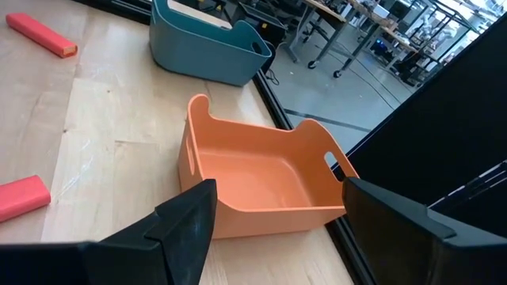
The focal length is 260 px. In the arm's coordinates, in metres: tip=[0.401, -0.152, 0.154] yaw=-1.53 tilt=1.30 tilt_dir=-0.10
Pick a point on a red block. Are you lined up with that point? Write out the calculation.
Red block: at (25, 196)
Going straight down, the gripper lands: below the picture
Error right in the picture ≈ -0.134 m
Error up in the picture ≈ 0.050 m
Picture right, in the arm's axes = (cos(yaw), sin(yaw)) = (cos(-1.53), sin(-1.53)) = (0.041, -0.999)
Picture up, in the arm's axes = (-sin(yaw), cos(yaw)) = (0.999, 0.041)
Move = error right × picture right + error up × picture up = -0.134 × (0.041, -0.999) + 0.050 × (0.999, 0.041) = (0.044, 0.136) m
New position = tip + move = (0.401, -0.152) + (0.044, 0.136) = (0.445, -0.016) m
Length of the move = √(0.044² + 0.136²) = 0.143 m
Lined up (within 0.02 m)? 0.143 ≥ 0.02, so no
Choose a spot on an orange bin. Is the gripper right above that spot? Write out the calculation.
Orange bin: at (279, 186)
Going straight down, the gripper lands: below the picture
Error right in the picture ≈ 0.099 m
Error up in the picture ≈ 0.166 m
Picture right, in the arm's axes = (cos(yaw), sin(yaw)) = (cos(-1.53), sin(-1.53)) = (0.041, -0.999)
Picture up, in the arm's axes = (-sin(yaw), cos(yaw)) = (0.999, 0.041)
Move = error right × picture right + error up × picture up = 0.099 × (0.041, -0.999) + 0.166 × (0.999, 0.041) = (0.170, -0.092) m
New position = tip + move = (0.401, -0.152) + (0.170, -0.092) = (0.571, -0.244) m
Length of the move = √(0.170² + (-0.092)²) = 0.193 m
Lined up (within 0.02 m)? 0.193 ≥ 0.02, so no
